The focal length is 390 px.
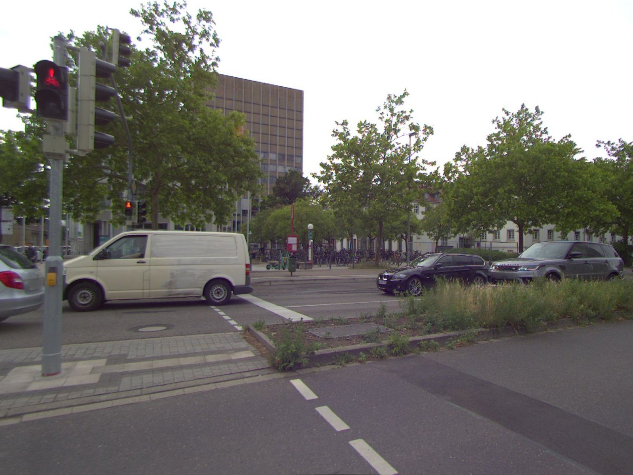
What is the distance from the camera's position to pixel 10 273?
6.72 meters

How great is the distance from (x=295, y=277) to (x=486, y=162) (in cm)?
2052

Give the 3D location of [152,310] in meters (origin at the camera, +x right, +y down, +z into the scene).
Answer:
(-4.02, 1.74, 9.90)

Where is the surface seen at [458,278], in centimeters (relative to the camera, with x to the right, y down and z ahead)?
(289, 79, 771)

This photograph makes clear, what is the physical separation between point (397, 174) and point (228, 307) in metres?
16.7

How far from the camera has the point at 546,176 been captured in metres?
27.7

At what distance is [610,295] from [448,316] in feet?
15.2

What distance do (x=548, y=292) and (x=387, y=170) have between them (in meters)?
18.6

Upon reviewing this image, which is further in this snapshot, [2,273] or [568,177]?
[568,177]

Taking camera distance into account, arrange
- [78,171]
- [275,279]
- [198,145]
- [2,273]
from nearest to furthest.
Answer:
1. [2,273]
2. [275,279]
3. [198,145]
4. [78,171]

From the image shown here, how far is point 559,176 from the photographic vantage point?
26.2 metres

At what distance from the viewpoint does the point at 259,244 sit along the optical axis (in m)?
11.0

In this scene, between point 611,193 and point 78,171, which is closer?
point 78,171

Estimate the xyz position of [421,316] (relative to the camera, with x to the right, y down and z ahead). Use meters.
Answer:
(1.97, 1.40, 7.12)

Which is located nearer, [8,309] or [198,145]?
[8,309]

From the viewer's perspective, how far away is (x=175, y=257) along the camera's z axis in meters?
10.2

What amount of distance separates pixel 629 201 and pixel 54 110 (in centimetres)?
4072

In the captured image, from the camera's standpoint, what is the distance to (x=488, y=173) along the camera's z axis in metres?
28.0

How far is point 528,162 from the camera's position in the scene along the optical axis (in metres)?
26.9

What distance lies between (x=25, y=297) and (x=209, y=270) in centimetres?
413

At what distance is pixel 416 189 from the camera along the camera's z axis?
22997mm

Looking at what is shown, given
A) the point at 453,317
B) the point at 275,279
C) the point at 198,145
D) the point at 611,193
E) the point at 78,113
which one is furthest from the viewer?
the point at 611,193

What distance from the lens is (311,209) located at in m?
37.6
